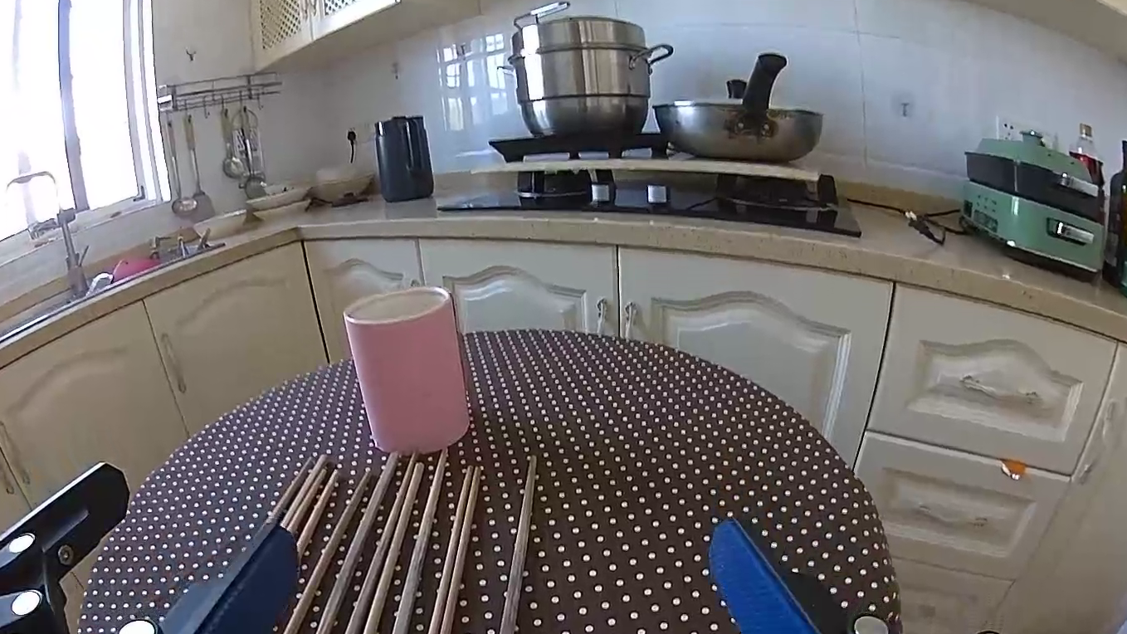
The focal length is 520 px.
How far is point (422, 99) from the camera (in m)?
1.50
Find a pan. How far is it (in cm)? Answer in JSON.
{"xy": [739, 128], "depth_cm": 67.6}
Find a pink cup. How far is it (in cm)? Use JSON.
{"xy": [402, 334], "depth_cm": 34.8}
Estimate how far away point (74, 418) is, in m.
0.76
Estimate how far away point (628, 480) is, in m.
0.34
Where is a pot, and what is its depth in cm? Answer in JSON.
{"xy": [583, 80], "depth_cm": 83.4}
